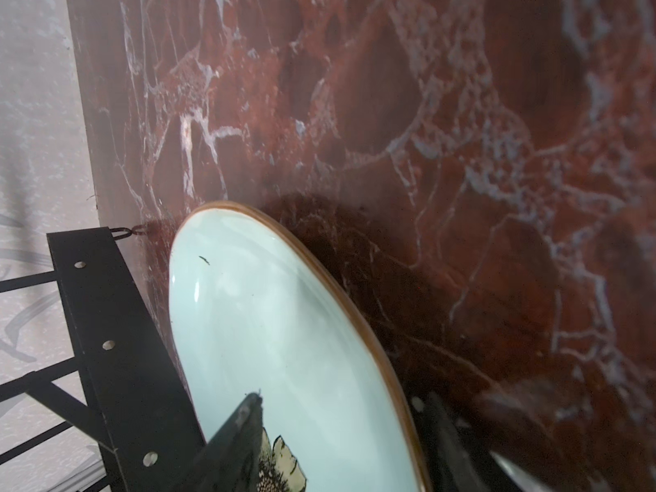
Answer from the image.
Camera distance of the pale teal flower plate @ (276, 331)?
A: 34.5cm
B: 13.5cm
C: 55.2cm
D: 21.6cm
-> B
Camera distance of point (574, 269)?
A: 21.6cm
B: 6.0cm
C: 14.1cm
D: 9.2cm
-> B
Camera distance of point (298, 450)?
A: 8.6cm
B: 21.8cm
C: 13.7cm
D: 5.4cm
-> C
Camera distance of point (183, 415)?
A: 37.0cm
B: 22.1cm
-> B
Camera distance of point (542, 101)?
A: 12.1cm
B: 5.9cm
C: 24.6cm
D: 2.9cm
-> B
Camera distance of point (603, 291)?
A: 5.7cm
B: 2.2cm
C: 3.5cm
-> A
